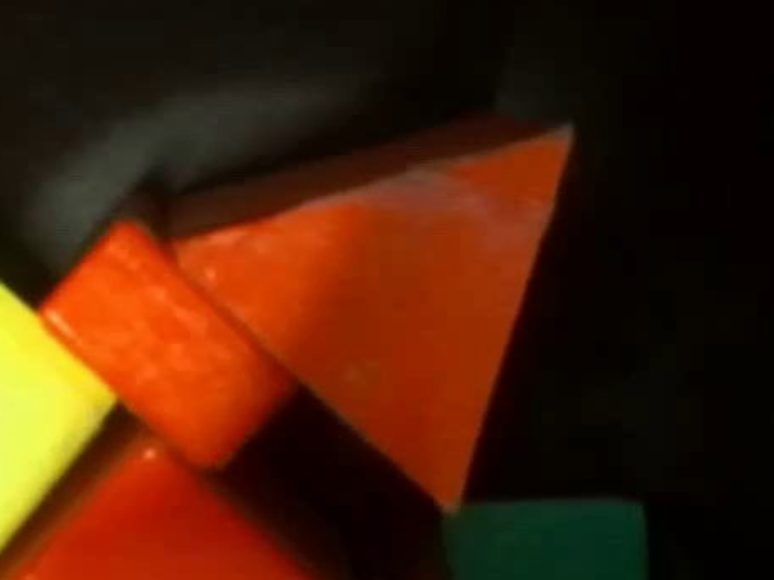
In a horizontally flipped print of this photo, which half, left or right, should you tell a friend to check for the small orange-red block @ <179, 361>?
right
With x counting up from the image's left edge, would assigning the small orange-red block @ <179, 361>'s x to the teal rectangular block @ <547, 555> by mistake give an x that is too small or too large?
too small
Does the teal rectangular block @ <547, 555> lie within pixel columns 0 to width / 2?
no
